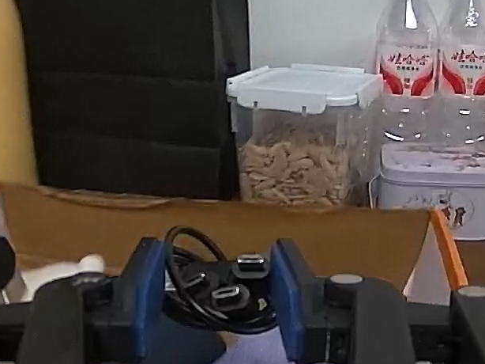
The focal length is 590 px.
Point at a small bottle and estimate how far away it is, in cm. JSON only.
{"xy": [407, 47], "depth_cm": 53.2}
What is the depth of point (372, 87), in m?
0.51
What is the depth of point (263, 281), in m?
0.14
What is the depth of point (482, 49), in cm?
51.3
